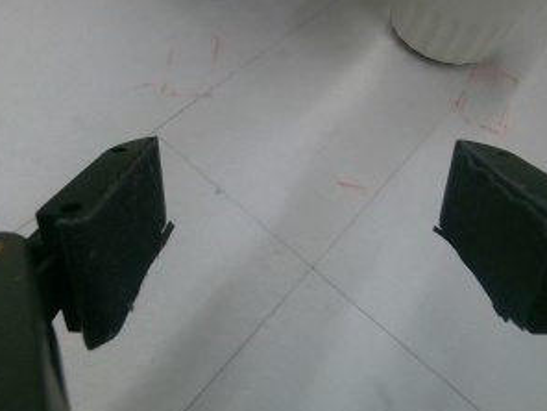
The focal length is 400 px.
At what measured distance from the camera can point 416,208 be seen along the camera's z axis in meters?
0.171

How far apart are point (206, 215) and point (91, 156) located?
0.057m

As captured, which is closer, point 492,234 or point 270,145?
point 492,234

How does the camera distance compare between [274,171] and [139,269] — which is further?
[274,171]

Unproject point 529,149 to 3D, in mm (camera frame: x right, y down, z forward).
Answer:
(123, -27, 191)

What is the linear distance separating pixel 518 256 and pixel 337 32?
17.7 centimetres

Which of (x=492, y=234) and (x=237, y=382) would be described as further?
(x=237, y=382)

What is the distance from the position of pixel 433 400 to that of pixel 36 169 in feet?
0.577

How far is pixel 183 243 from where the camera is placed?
156 mm

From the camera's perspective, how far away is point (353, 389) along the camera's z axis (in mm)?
135

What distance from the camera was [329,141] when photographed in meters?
0.185

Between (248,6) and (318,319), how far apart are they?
0.175 metres

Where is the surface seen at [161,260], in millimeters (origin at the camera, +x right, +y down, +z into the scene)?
(-42, 21, 152)

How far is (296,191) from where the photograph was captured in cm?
17.1

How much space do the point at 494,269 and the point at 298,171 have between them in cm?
10.1

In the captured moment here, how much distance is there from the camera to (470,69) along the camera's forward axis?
0.701 feet

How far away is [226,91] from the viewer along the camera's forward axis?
0.194 meters

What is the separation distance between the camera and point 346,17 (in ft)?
0.742

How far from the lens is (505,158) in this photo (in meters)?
0.089

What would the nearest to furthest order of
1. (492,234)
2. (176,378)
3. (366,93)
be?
(492,234) < (176,378) < (366,93)

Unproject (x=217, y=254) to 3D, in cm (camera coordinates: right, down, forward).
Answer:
(-2.2, 1.9, 15.5)

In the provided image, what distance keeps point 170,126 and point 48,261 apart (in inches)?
4.61

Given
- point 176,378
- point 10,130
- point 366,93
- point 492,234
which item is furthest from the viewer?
point 366,93
